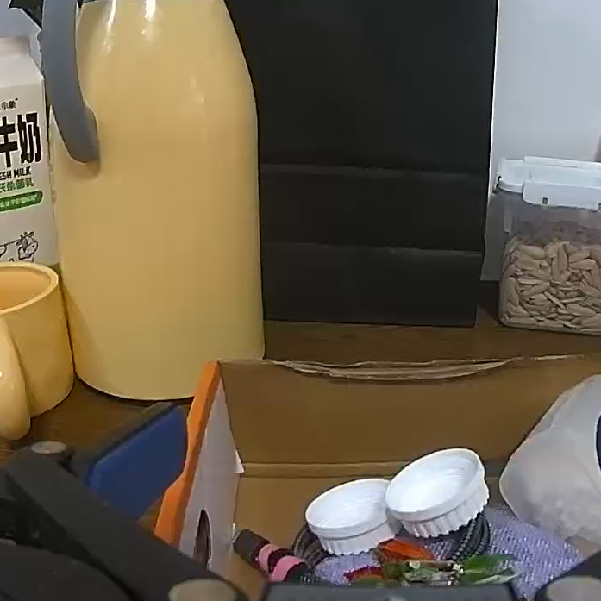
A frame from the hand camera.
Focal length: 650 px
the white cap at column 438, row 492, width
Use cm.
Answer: 3.9 centimetres
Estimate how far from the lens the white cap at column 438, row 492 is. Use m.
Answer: 0.237 metres
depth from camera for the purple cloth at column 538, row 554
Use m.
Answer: 0.227 metres
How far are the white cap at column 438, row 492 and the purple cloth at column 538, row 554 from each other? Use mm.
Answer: 47 millimetres
